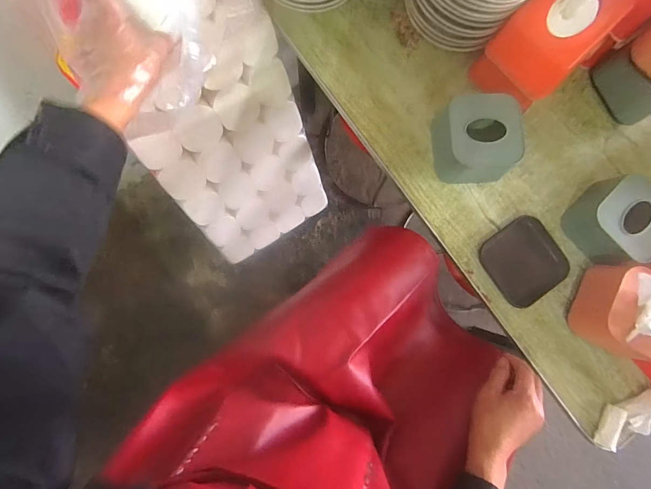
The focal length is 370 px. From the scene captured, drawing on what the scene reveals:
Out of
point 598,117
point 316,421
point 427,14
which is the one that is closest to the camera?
point 316,421

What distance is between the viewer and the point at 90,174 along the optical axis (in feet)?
1.23

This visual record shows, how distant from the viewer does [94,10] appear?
0.41 m

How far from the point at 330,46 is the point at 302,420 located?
555 millimetres

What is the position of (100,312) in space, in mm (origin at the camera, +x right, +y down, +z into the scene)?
(-572, 173, 977)

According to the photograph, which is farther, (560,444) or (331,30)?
(560,444)

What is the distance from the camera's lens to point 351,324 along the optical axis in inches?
19.02

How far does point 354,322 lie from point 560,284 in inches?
13.40

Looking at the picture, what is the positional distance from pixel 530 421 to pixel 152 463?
45.4cm

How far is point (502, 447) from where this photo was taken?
450 millimetres

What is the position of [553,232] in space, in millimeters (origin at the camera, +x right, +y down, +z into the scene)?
(369, -19, 571)

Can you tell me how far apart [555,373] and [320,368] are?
0.37m

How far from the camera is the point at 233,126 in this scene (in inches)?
27.20

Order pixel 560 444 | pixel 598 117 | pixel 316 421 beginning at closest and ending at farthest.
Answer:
pixel 316 421, pixel 598 117, pixel 560 444

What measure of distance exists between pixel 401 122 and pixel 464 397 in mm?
439

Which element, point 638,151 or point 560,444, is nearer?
point 638,151

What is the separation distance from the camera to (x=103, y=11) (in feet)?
1.34

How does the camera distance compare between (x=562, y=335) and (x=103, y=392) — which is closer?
(x=562, y=335)

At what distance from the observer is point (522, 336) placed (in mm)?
549

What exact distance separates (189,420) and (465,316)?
81.0 cm

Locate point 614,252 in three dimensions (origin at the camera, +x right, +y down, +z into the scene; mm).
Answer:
(417, 12, 503)

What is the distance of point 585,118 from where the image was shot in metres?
0.58

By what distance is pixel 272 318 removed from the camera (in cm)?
50.0
